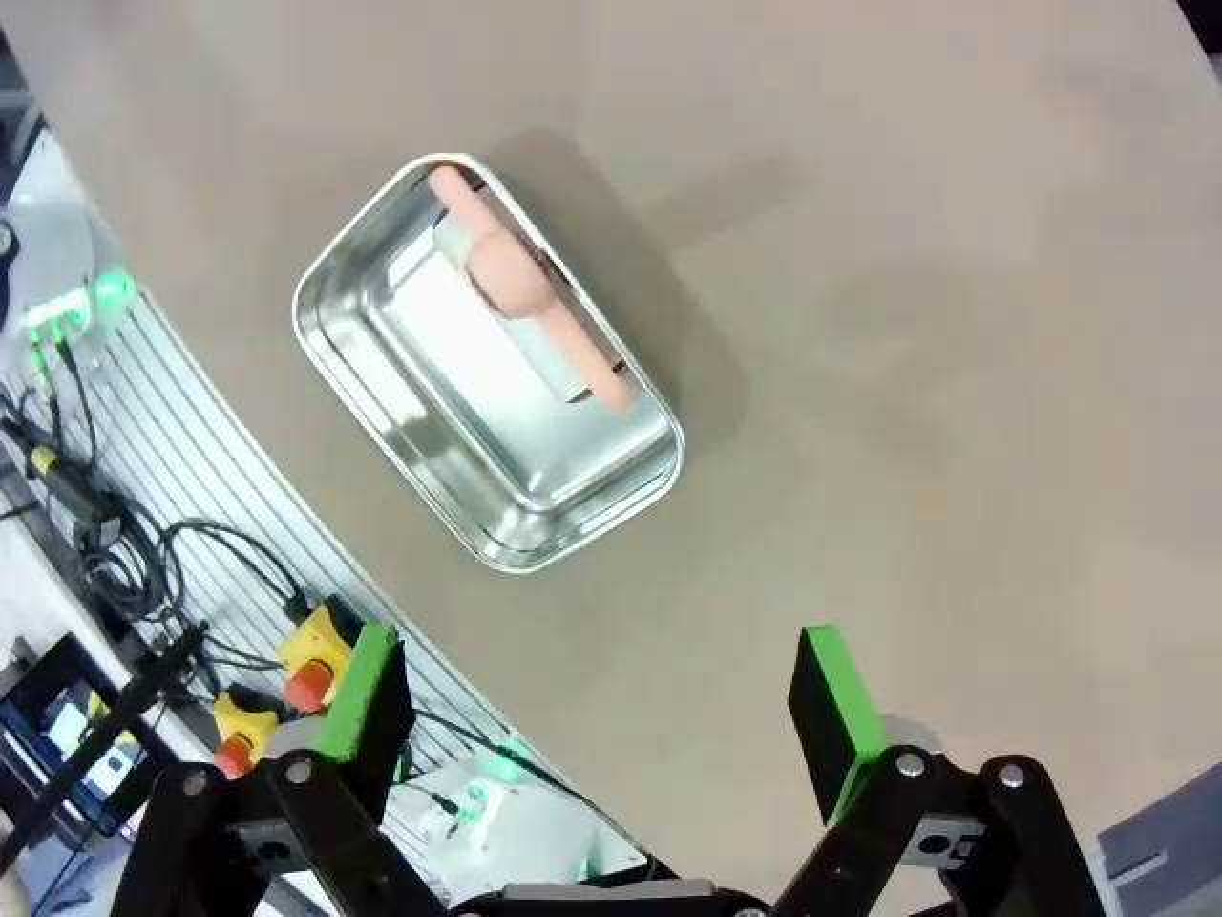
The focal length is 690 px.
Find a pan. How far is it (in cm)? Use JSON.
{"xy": [487, 409], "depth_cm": 36.9}
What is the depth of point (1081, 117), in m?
0.252
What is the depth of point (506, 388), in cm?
36.3
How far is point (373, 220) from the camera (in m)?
0.291
